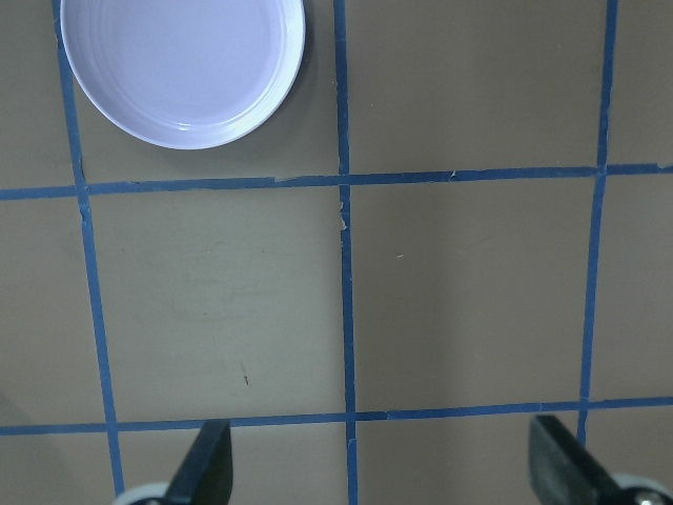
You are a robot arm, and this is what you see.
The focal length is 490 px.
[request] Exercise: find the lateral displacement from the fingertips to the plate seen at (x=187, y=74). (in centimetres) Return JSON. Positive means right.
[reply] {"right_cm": -14.8}
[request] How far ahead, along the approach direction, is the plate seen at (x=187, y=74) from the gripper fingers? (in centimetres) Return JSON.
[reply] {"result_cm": 29.0}
